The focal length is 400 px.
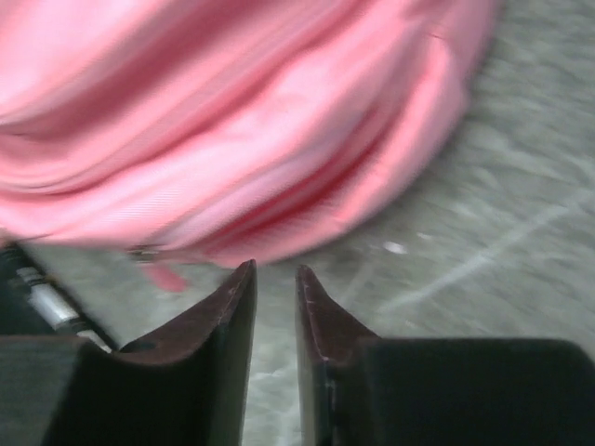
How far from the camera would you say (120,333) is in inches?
8.98

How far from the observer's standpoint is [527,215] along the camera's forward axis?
19.7cm

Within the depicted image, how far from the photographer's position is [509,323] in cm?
19.0

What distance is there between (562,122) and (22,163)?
0.822 ft

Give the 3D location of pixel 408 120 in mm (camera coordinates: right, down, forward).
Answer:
(42, -39, 153)

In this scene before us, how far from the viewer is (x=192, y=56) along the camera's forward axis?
5.86 inches

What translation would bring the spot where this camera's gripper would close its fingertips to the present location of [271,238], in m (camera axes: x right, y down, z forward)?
(-0.002, -0.012, 0.016)

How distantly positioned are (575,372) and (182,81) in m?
0.15

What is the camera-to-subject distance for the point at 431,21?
15.1 cm

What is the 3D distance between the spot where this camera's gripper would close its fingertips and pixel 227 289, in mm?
37

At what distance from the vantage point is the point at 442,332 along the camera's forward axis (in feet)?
0.64

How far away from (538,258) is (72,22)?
0.22 meters

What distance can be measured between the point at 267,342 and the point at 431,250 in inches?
3.80

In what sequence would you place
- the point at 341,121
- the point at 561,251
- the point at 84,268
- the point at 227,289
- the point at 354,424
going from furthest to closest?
1. the point at 84,268
2. the point at 561,251
3. the point at 341,121
4. the point at 227,289
5. the point at 354,424

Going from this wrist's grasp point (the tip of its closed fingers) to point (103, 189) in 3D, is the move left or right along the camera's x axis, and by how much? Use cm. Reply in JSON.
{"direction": "left", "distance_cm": 6.9}

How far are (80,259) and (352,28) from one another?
0.666ft

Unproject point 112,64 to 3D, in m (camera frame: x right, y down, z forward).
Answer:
(-0.066, -0.057, 0.142)

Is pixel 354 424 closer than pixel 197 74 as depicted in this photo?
Yes

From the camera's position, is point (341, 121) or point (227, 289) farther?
point (341, 121)

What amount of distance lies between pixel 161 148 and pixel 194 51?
39 mm

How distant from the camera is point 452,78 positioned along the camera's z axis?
0.16 m

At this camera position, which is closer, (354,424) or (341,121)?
(354,424)

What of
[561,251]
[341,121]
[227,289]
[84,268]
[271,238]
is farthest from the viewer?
[84,268]

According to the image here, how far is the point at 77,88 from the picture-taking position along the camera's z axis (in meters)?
0.15

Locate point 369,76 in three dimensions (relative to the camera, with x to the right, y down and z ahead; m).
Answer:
(0.025, -0.051, 0.140)

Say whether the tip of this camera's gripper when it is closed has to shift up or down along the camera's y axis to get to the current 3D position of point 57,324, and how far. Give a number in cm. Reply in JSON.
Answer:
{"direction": "down", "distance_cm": 4.3}

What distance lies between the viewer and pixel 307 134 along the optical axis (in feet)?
0.44
